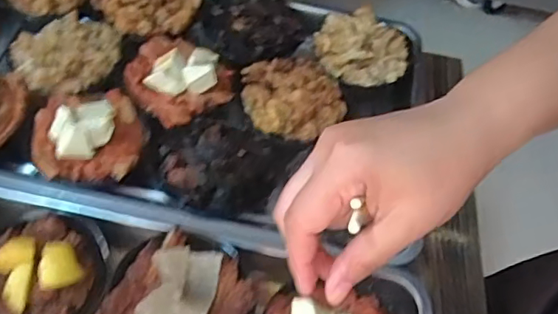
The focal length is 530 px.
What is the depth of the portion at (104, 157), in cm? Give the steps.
Edge pixels: (31, 136), (146, 136)
Real size ≈ 12.3 cm
Size in pixels = 146 - 31 = 115 px
Depth = focal length · real size / size in pixels = 530 · 12.3 / 115 = 56.7 cm
